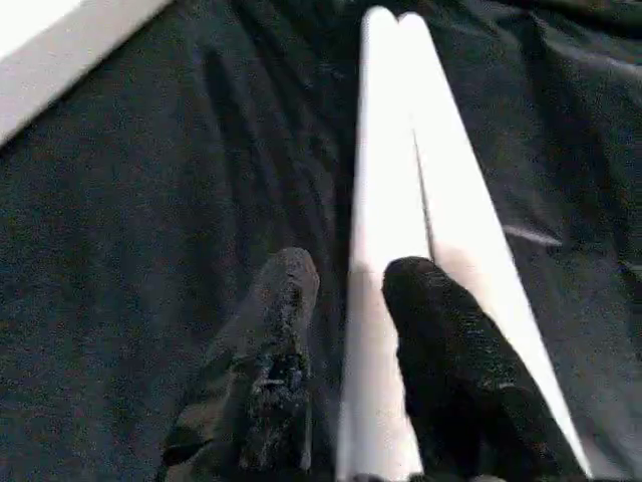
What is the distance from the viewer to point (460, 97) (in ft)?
0.968

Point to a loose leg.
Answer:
(387,202)

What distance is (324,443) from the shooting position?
149 mm

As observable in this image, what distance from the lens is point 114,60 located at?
0.848ft

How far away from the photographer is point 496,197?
0.237 metres

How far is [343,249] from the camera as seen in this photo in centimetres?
20.4
